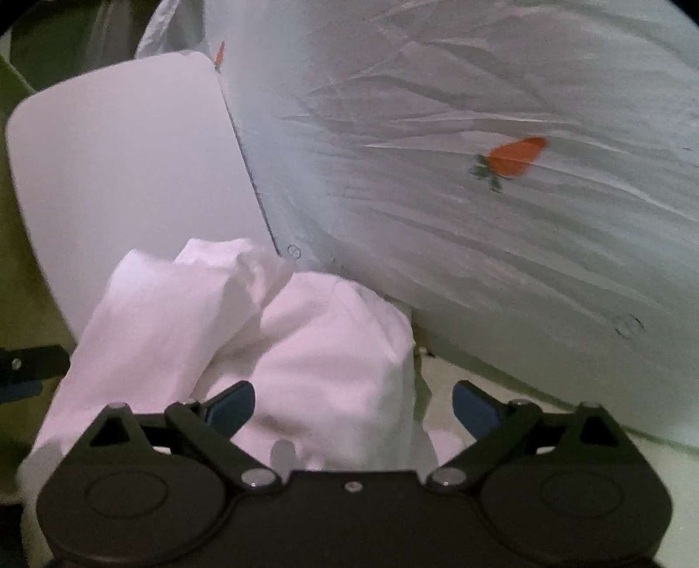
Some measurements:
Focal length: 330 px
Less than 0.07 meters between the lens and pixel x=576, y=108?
No.
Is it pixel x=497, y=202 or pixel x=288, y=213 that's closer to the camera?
Pixel x=497, y=202.
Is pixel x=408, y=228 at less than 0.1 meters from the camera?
No.
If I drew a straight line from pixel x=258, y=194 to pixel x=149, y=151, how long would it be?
0.173 meters.
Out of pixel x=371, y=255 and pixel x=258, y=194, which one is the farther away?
Pixel x=258, y=194.
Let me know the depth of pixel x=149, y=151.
0.322 meters.
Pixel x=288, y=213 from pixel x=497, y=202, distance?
0.284 meters.
